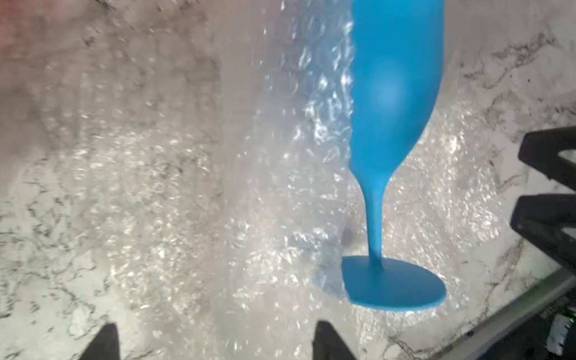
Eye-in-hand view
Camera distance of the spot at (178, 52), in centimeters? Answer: 21.4
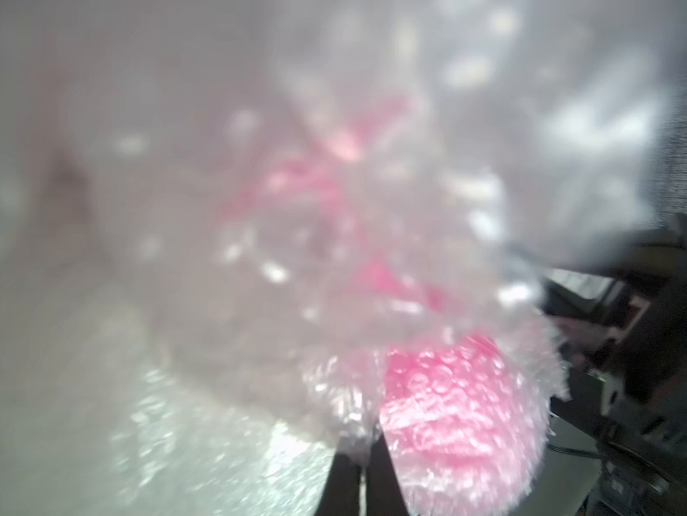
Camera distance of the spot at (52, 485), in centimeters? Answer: 12.2
